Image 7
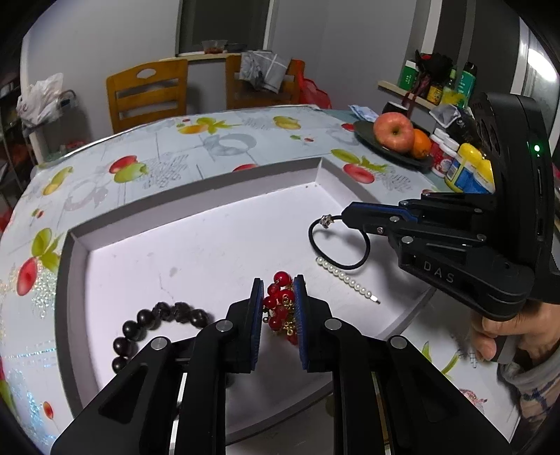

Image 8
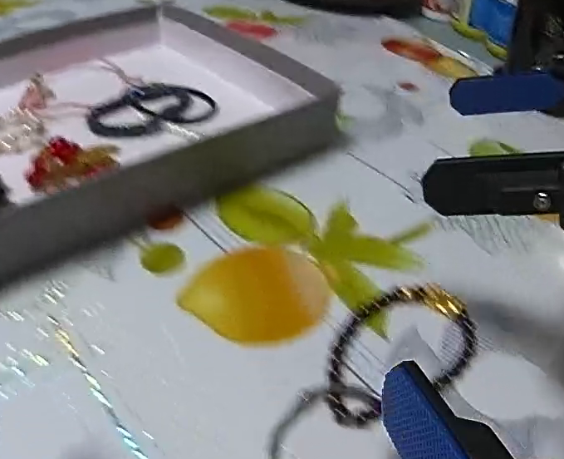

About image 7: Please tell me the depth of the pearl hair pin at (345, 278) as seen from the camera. Approx. 17.7 centimeters.
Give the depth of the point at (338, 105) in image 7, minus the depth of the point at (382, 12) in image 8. 55.6 centimeters.
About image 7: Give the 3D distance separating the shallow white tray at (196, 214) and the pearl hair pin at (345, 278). Approx. 15.5 centimeters.
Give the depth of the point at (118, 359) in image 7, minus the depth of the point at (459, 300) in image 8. -12.2 centimeters.
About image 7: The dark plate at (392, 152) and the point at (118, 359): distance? Approx. 47.7 centimeters.
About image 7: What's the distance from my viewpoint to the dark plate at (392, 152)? Approx. 35.4 centimeters.
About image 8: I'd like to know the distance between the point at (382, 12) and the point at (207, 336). Approx. 48.6 centimeters.
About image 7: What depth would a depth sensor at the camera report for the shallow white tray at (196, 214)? Approx. 20.6 centimeters.
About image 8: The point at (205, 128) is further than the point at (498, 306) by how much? Approx. 8.2 centimeters.
